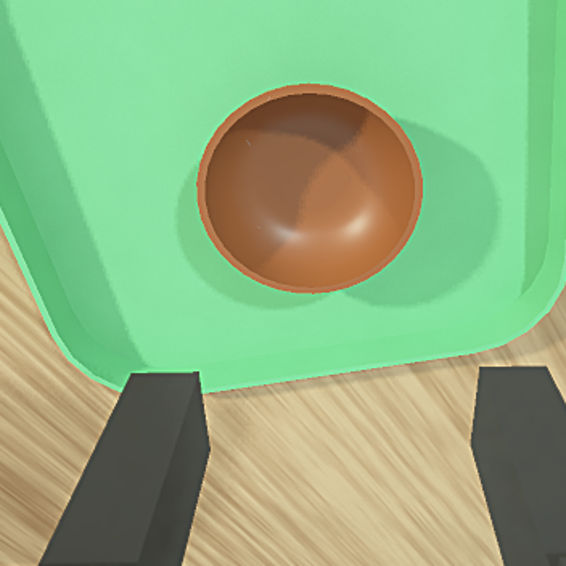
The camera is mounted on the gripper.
Question: How far does pixel <364, 69> lie from the point of view of this shot? Round it. Don't use digits.
Answer: twenty-two centimetres

Question: What is the depth value of the bowl at <309, 188>? Round it. Don't use digits.
Answer: twenty-four centimetres

Question: So how far away from us is pixel <451, 301> in this picture? Round it. Don't use digits.
Answer: twenty-seven centimetres

Question: In three-dimensional space, how far apart are pixel <451, 301> and the bowl at <309, 188>? Round it. Don't use digits.
Answer: nine centimetres

Question: How far is pixel <338, 402> from me, looking through this camera? Round it. Don't use digits.
Answer: thirty-one centimetres

Question: Tell me how far into the scene pixel <378, 98> sits, measured from the camera. Round it. Don't use digits.
Answer: twenty-two centimetres

Question: Pixel <375, 291> vs pixel <552, 90>: is the first one farther from the camera?
Answer: yes

Question: Is pixel <553, 322> less than 13 centimetres from the camera?
Answer: no

